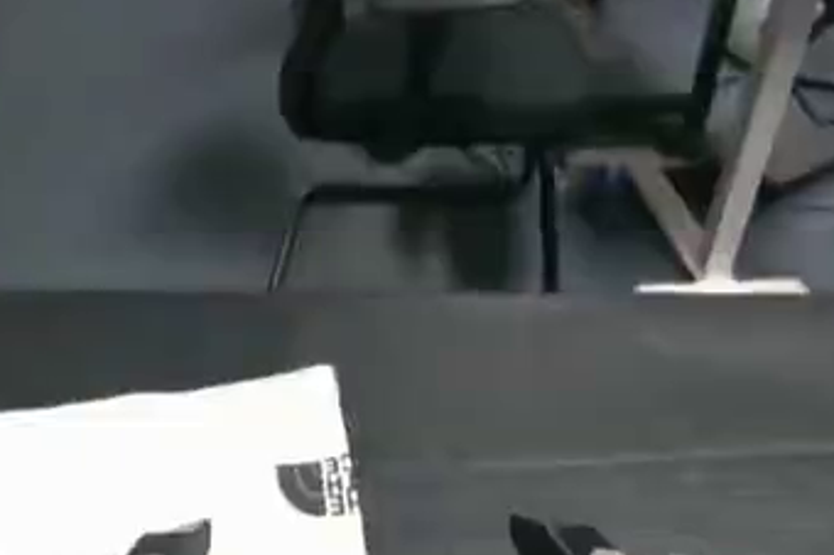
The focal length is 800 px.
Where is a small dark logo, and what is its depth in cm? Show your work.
Position in the image: (312, 482)
Edges: (285, 494), (353, 483)
Size in the image = √((353 − 285)² + (494 − 483)²) = 69 px
True size ≈ 2.4 cm
Distance = focal length × true size / size in the image = 800 × 2.4 / 69 = 27.8 cm
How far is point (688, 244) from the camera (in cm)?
167.7
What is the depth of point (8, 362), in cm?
34.1
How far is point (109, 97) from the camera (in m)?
2.552
